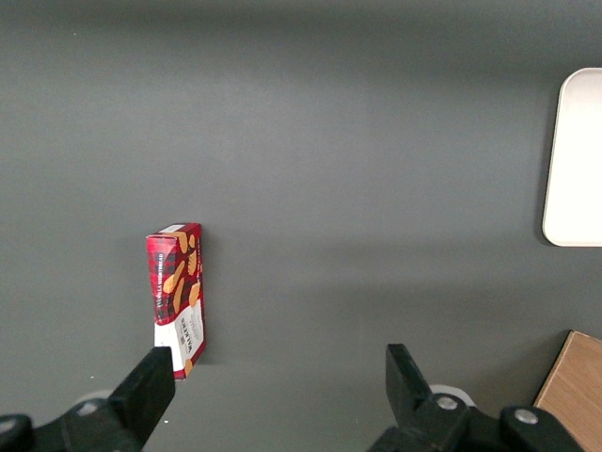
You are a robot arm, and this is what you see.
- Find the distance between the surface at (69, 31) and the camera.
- approximately 499 millimetres
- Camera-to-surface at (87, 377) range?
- approximately 578 millimetres
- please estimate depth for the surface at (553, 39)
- approximately 511 millimetres
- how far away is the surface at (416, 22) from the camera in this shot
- approximately 503 millimetres
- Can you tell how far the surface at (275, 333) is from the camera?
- approximately 573 millimetres
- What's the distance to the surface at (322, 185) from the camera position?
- approximately 537 millimetres
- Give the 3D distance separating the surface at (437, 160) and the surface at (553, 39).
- approximately 228 millimetres
